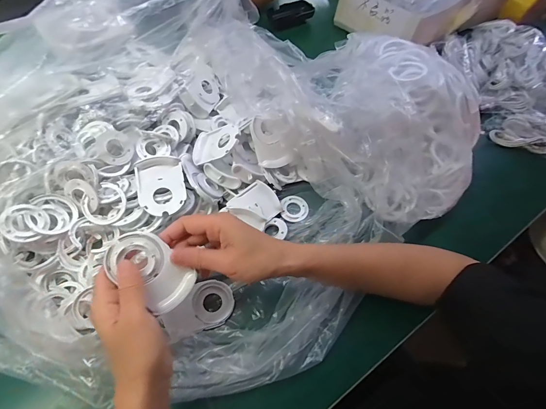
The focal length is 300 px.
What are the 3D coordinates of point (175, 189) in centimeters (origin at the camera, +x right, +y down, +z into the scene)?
(-12.6, -1.9, 38.5)

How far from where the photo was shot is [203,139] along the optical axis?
450 millimetres

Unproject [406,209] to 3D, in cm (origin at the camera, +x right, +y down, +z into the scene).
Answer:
(19.2, 0.6, 42.5)

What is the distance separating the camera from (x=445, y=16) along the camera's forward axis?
60.4cm

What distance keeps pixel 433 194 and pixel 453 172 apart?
41 mm

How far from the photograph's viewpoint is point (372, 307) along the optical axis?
36.3cm

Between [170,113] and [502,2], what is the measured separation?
740mm

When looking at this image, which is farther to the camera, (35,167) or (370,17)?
(370,17)

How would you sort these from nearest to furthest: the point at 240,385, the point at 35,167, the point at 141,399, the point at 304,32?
1. the point at 141,399
2. the point at 240,385
3. the point at 35,167
4. the point at 304,32

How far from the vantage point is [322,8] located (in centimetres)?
69.1

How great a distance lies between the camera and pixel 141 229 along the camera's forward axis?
36.9 centimetres

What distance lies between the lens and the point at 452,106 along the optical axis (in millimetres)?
402

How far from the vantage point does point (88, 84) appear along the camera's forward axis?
44.0 cm

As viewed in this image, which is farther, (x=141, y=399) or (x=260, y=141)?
(x=260, y=141)

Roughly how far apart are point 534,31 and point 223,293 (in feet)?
2.194

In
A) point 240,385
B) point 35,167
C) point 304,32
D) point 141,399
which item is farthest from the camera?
point 304,32

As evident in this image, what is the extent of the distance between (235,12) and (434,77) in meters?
0.353

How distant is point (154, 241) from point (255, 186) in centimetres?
18.4

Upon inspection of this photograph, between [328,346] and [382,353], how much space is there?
0.077 m

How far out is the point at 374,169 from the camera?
426mm

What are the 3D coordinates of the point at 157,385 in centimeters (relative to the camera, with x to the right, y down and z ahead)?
(-9.8, 15.4, 25.3)

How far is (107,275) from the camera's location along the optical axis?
27.7 centimetres
